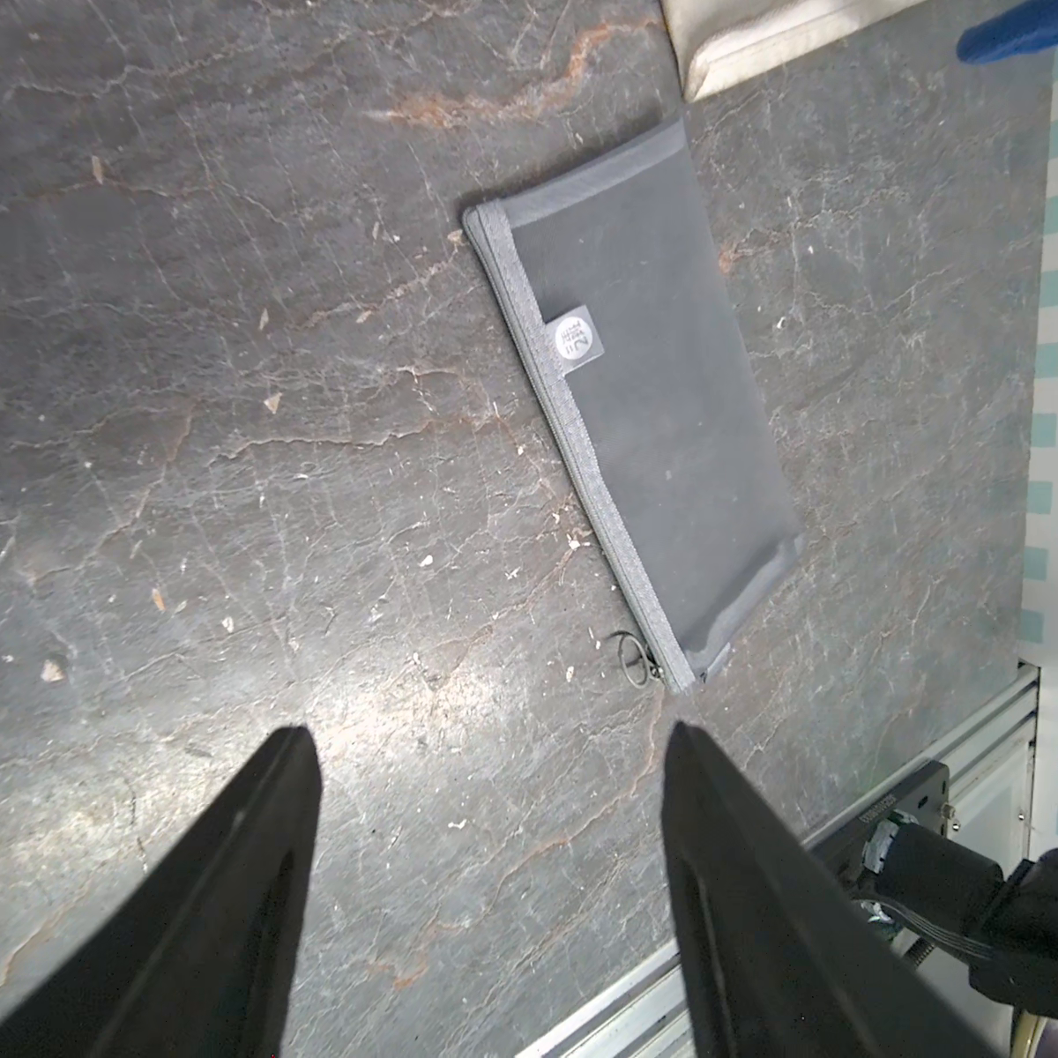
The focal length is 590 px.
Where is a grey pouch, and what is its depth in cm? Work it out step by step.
Pixel: (599, 255)
Opposite edges: (571, 172), (756, 603)
Span in the image = √((756 − 571)² + (603 − 172)²) = 469 px
Actual span ≈ 22.0 cm
Distance = focal length × actual span ÷ span in the image = 590 × 22.0 ÷ 469 = 27.7 cm
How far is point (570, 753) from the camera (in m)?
0.270
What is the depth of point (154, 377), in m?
0.174
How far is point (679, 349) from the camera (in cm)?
28.4
